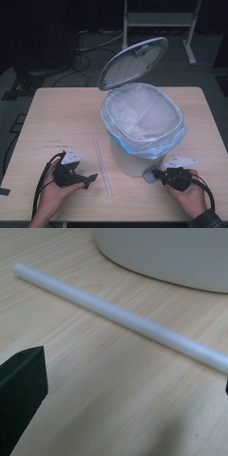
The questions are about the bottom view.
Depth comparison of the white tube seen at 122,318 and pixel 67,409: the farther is the white tube seen at 122,318.
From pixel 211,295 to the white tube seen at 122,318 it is 8.6 cm.
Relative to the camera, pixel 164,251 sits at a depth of 15.9 cm.
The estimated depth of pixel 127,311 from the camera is 15.5 cm.
